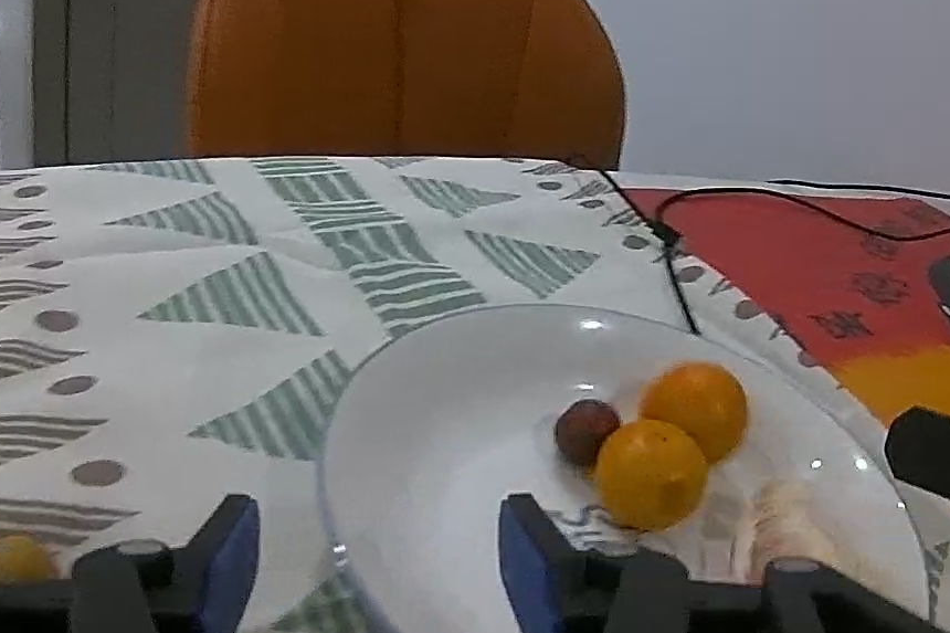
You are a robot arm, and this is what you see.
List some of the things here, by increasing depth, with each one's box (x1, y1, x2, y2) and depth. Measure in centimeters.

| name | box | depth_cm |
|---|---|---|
| orange fruit | [593, 419, 708, 531] | 25.8 |
| orange fruit | [640, 362, 748, 463] | 27.8 |
| dark red fruit | [553, 399, 621, 468] | 28.3 |

